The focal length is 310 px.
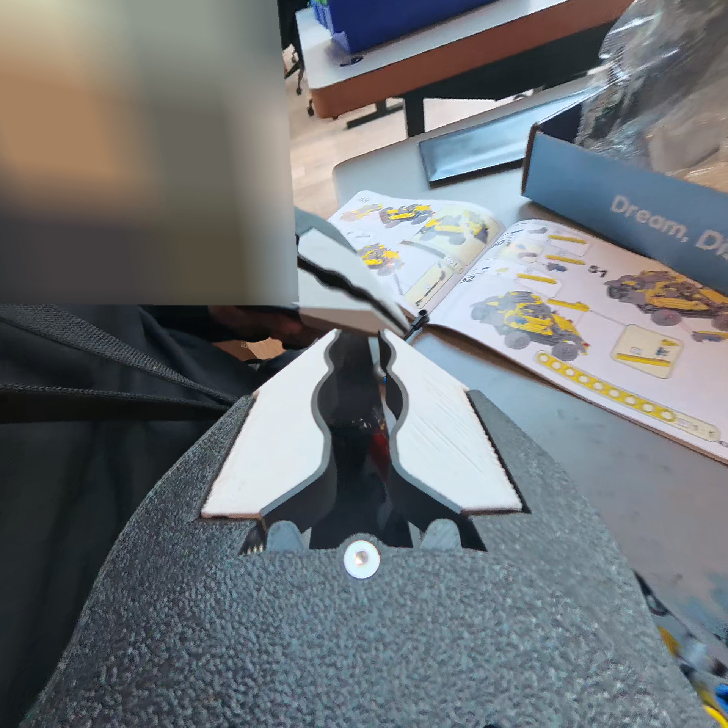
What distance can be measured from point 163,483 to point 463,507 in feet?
0.215

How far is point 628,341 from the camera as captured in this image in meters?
0.192

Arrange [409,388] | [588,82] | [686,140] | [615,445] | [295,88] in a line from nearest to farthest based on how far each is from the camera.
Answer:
[409,388]
[615,445]
[686,140]
[588,82]
[295,88]

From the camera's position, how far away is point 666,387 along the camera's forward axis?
17.3cm

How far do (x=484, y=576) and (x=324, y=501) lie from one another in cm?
3.7

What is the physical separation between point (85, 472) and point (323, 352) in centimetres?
13.3

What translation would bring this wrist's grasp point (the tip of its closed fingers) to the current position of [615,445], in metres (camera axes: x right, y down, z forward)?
(0.135, 0.058, 0.011)

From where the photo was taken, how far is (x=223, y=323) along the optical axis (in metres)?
0.251

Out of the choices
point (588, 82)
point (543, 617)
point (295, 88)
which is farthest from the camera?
point (295, 88)

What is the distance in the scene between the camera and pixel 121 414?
156 millimetres

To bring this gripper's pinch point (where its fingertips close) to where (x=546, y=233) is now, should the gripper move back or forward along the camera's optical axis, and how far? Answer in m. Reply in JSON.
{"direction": "forward", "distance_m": 0.086}

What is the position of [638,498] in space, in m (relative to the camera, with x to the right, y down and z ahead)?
(0.134, 0.066, 0.149)

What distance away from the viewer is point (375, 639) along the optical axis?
43 mm

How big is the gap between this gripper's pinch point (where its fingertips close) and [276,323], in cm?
9.4

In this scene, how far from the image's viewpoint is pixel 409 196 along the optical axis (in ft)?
1.129

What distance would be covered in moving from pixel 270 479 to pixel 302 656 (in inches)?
1.31

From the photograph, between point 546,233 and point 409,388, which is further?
point 546,233

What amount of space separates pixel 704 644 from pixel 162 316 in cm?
34.7

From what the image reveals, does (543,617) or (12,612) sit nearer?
(543,617)

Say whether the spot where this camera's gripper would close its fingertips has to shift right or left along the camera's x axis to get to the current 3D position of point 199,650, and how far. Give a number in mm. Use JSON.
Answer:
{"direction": "left", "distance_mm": 22}

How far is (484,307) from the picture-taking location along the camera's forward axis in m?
0.219

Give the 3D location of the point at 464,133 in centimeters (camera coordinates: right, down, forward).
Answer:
(12.3, -28.2, 37.4)

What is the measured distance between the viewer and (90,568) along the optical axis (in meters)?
0.133

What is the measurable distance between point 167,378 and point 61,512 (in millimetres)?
82

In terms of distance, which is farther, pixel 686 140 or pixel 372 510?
pixel 686 140

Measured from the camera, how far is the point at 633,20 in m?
0.204

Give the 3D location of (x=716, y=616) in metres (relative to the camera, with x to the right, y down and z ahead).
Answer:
(0.141, 0.101, 0.123)
